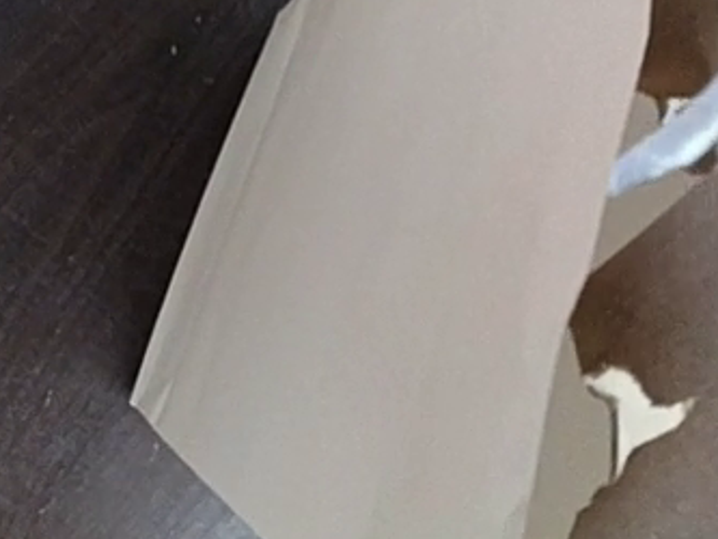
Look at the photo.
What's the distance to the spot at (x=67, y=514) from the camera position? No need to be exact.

Approximately 0.32 m

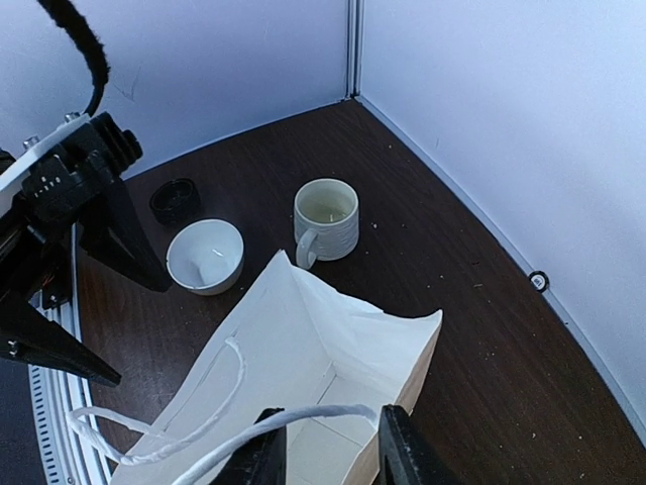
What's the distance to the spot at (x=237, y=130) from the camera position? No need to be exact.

Approximately 0.78 m

